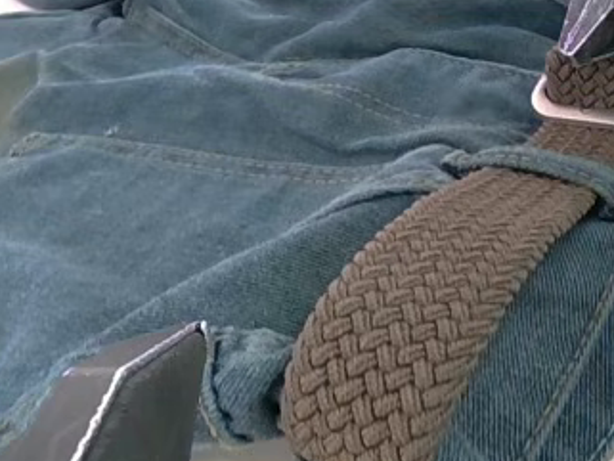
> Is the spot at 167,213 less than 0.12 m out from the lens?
No.
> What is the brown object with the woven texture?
It is a braided belt.
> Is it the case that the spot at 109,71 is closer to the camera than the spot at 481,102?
No.
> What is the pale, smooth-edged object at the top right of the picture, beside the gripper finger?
A belt buckle.
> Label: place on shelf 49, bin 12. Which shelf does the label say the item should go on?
The label says it should go on shelf 49.
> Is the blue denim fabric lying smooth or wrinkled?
The denim is wrinkled.
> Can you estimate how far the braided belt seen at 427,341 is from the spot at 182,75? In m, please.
~0.203 m.
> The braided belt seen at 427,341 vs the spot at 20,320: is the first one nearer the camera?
Yes.
